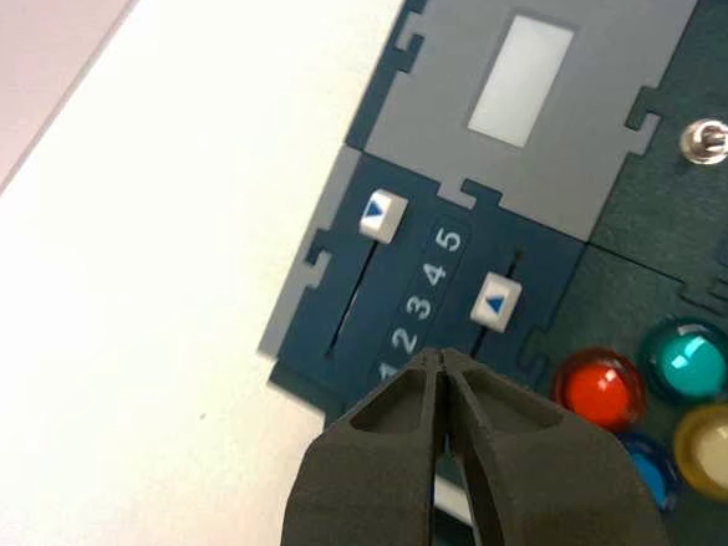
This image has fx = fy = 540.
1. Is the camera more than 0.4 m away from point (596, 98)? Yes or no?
No
